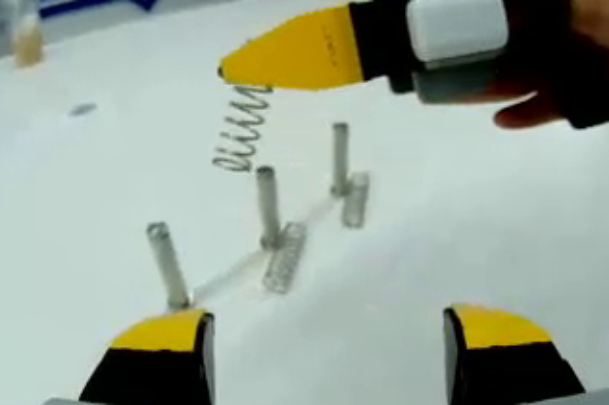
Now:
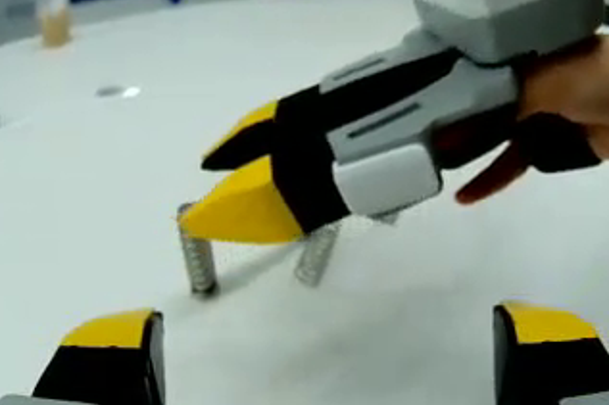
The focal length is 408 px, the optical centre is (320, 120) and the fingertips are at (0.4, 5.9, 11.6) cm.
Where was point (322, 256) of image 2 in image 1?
[290, 264]
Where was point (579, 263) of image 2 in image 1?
[551, 246]
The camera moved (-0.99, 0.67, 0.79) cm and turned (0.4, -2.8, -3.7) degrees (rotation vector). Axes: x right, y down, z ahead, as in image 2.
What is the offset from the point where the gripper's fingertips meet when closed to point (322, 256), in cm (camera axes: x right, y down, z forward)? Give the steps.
Match in image 1: (290, 264)
Lens distortion: too large to triangulate
Estimated depth ~ 23.4 cm
Right of the camera ~ 0.1 cm
Down from the camera ~ 8.1 cm
From the fingertips = (right, down, depth) - fingertips = (0.1, 8.1, 23.4) - (0.4, 5.9, 11.6) = (-0.3, 2.2, 11.8) cm
Between the fingers? no
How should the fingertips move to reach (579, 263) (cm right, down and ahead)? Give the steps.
Match in image 1: (551, 246)
Lens distortion: too large to triangulate
Estimated depth ~ 22.1 cm
Right of the camera ~ 17.3 cm
Down from the camera ~ 9.6 cm
From the fingertips = (right, down, depth) - fingertips = (17.3, 9.6, 22.1) - (0.4, 5.9, 11.6) = (16.9, 3.7, 10.5) cm
Between the fingers? no
